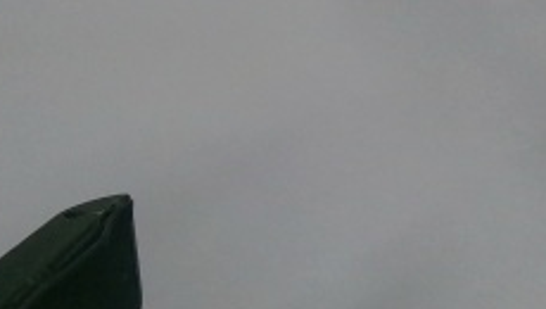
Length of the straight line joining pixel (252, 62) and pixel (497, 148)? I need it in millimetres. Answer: 105
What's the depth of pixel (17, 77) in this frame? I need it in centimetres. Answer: 20.8
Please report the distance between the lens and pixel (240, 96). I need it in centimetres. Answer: 20.6
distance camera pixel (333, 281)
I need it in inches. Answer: 5.9
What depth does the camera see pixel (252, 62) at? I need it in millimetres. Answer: 221
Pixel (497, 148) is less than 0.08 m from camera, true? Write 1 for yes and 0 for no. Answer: 0
